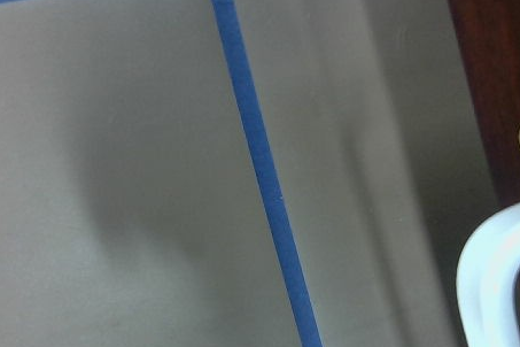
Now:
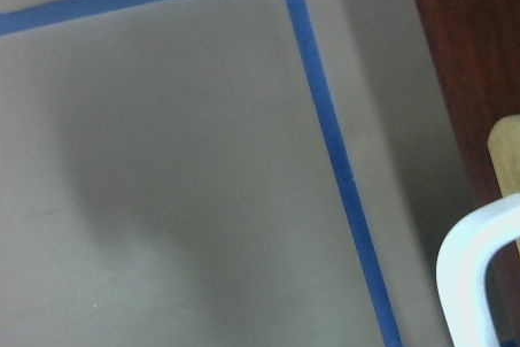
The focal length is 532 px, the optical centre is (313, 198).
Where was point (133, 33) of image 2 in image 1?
[34, 28]
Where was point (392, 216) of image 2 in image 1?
[324, 239]
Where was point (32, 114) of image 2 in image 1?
out of view
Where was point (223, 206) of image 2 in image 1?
[131, 222]
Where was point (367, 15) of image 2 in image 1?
[304, 18]
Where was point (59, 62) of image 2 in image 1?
out of view
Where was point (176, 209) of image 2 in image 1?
[77, 224]
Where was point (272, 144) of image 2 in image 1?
[190, 155]
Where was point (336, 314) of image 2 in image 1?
[258, 344]
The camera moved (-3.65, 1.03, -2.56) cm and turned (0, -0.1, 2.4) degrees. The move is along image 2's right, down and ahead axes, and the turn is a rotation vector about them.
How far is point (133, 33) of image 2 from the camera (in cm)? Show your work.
In image 1: (34, 28)
Lens distortion: small
With the camera's turn undone = (34, 28) rotated by (0, 0.1, -2.4) degrees = (28, 40)
Shift in x = 28 - 133 = -105 px
Pixels from centre = 28 - 313 = -285 px
Depth = (focal length * move right - pixels from centre * move ahead) / shift = (532 * (-3.65) - (-285) * (-2.56)) / (-105) = (-1941.8 - 729.6) / (-105) = -2671.4 / (-105) = 25.4 cm
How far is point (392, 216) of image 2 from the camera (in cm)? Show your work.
In image 1: (324, 239)
Lens distortion: small
With the camera's turn undone = (324, 239) rotated by (0, 0.1, -2.4) degrees = (327, 238)
Shift in x = 327 - 392 = -65 px
Pixels from centre = 327 - 313 = 14 px
Depth = (focal length * move right - pixels from centre * move ahead) / shift = (532 * (-3.65) - 14 * (-2.56)) / (-65) = (-1941.8 - (-35.84)) / (-65) = -1905.96 / (-65) = 29.3 cm
